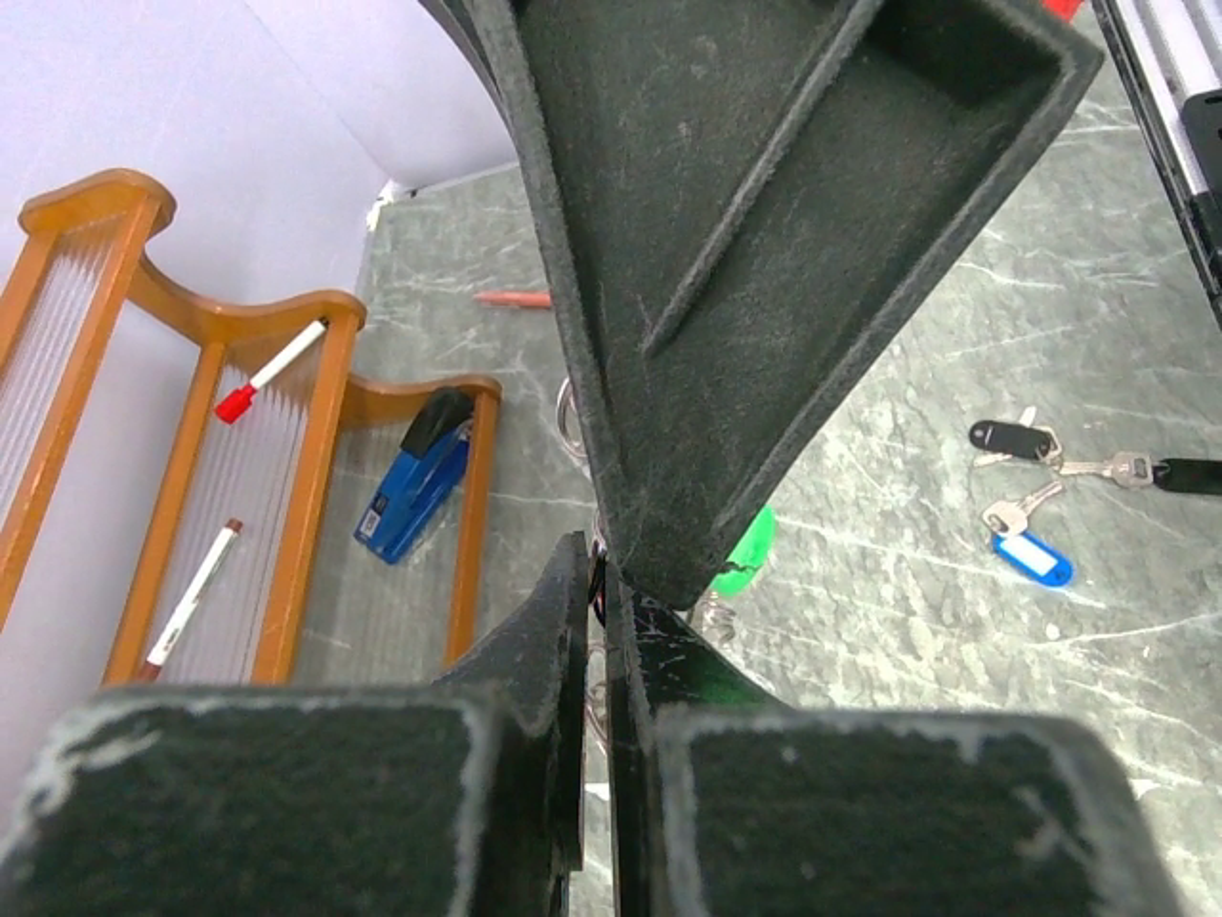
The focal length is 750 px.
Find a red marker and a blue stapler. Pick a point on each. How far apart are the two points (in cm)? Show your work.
Red marker: at (231, 409), depth ≈ 53.7 cm
Blue stapler: at (430, 463), depth ≈ 61.6 cm
Offset across the image ≈ 13.1 cm
Depth offset = 61.6 - 53.7 = 7.9 cm
Straight-line distance = √(offset across the image² + depth offset²) = √(13.1² + 7.9²) = 15.3 cm
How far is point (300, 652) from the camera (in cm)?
63.0
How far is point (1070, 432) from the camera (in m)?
0.482
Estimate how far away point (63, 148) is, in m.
0.513
